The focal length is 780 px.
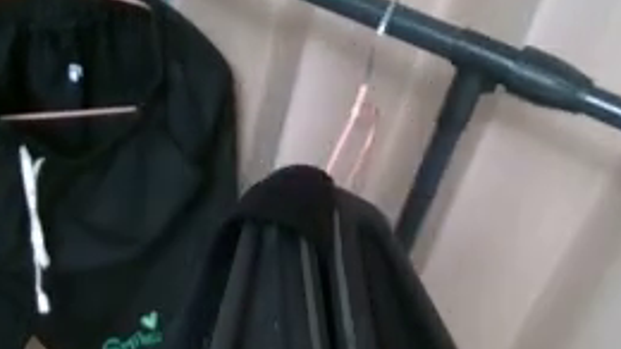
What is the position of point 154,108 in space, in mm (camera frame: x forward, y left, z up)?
(765, 155, 63)

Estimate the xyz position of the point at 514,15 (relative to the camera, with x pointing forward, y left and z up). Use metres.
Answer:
(0.709, -0.178, 0.137)

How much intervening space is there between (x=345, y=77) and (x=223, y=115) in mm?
133

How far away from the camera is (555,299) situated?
0.85m

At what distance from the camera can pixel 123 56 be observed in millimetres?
775

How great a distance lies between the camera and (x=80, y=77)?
0.76 meters

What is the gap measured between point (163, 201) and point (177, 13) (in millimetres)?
185

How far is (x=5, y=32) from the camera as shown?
69.0 centimetres

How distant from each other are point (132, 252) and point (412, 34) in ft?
1.29

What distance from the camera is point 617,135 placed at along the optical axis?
760 millimetres

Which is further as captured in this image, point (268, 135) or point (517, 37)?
point (268, 135)

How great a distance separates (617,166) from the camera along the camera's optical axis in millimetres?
773

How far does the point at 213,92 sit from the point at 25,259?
0.829 feet

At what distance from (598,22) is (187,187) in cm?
40.4

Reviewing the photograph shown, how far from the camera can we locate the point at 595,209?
0.80 m

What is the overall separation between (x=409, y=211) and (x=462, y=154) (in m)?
0.20

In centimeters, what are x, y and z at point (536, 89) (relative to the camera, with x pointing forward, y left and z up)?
(52.4, -14.6, 5.4)

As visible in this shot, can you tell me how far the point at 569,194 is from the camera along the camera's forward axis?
0.81m

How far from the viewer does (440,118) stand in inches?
21.98
